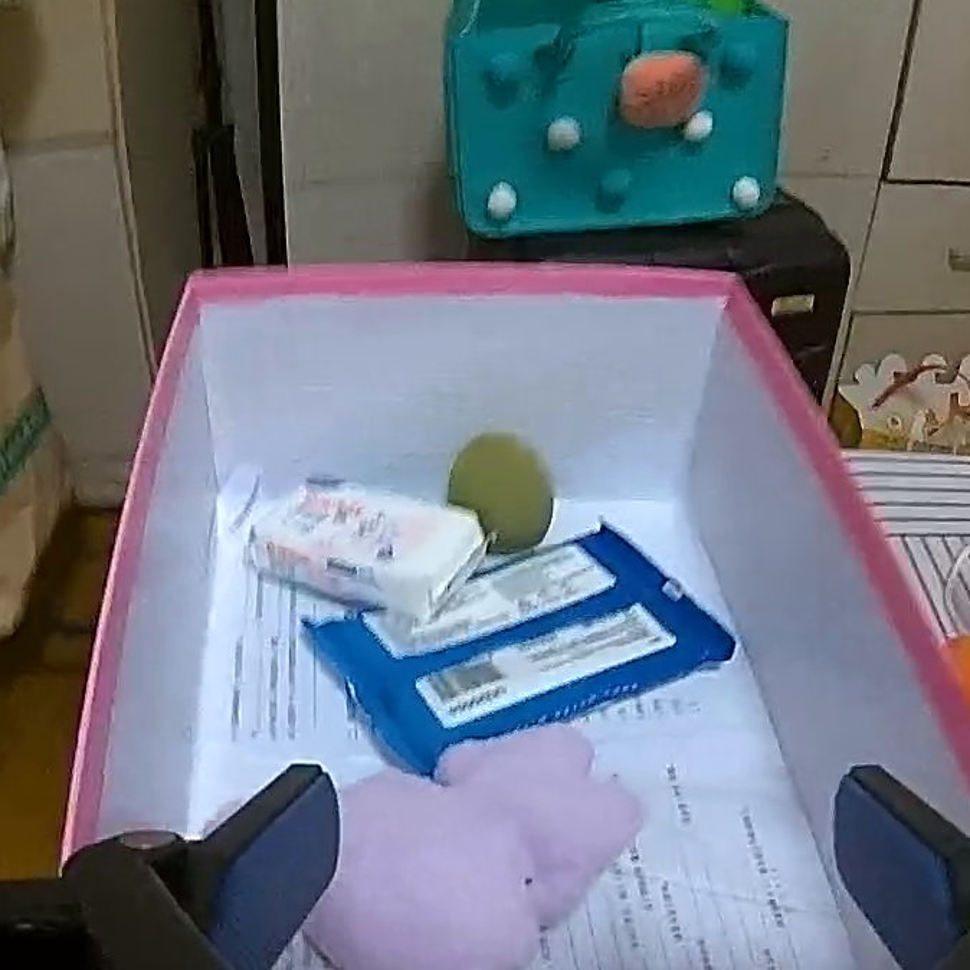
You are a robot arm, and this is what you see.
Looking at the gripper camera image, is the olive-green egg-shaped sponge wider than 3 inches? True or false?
False

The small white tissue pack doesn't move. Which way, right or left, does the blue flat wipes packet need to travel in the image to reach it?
Left

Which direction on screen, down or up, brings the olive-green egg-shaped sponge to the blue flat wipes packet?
Down

